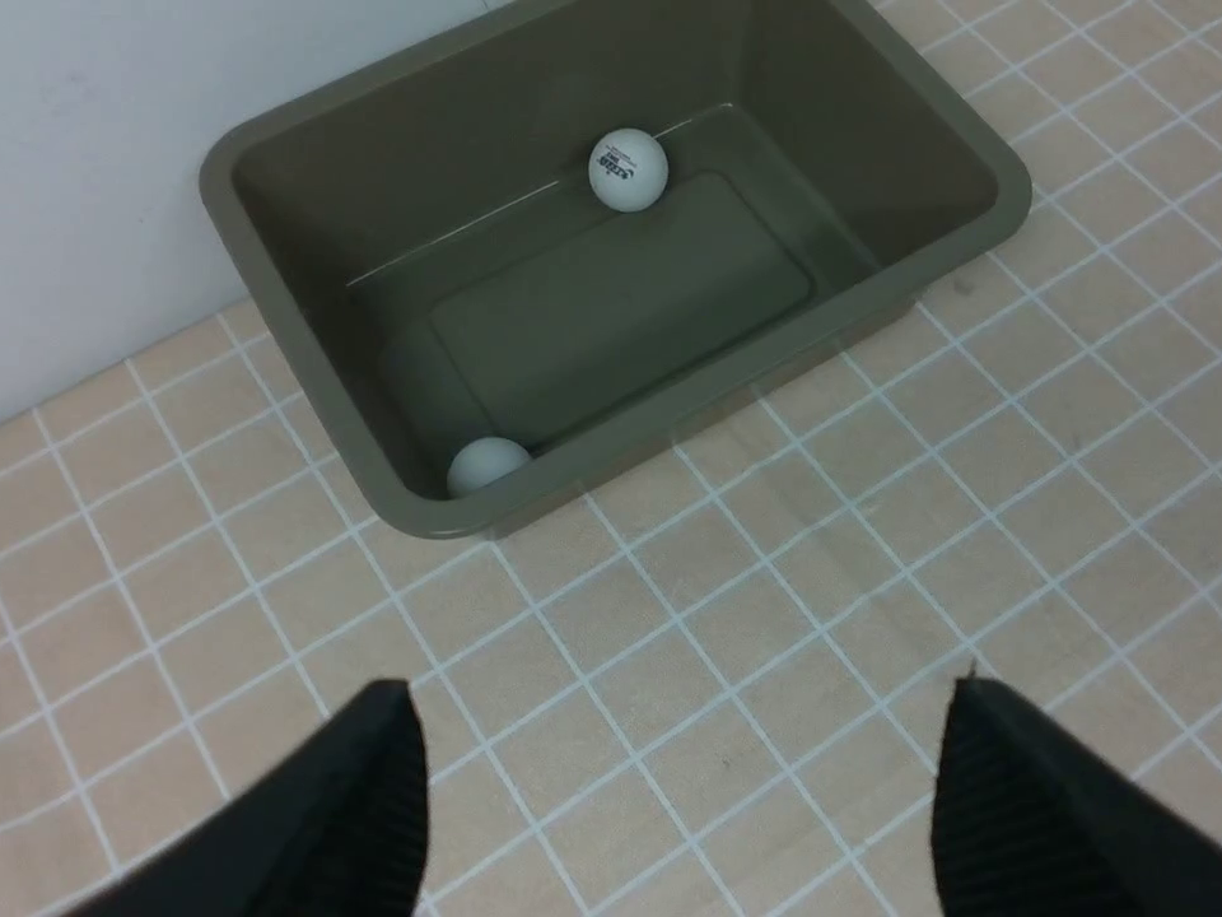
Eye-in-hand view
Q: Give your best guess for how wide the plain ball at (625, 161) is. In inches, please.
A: I'd say 1.6 in.
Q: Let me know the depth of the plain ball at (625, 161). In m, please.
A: 0.567 m.
